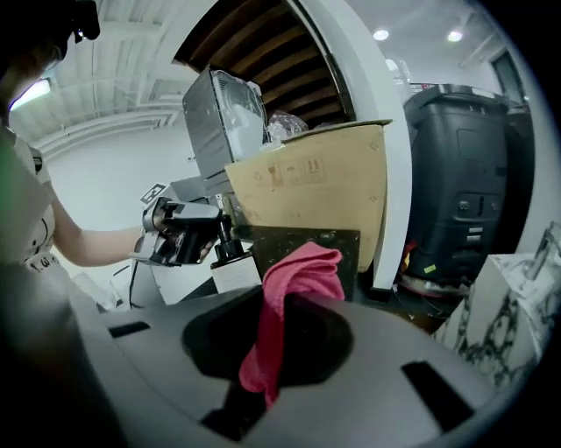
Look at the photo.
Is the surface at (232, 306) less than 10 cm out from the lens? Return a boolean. True
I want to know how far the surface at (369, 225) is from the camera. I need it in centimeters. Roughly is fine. 31 cm
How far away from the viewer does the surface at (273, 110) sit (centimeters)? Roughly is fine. 162 cm
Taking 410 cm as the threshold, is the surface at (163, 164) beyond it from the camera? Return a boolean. False
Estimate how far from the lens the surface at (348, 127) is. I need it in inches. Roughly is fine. 8 in
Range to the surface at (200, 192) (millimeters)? 2162 mm
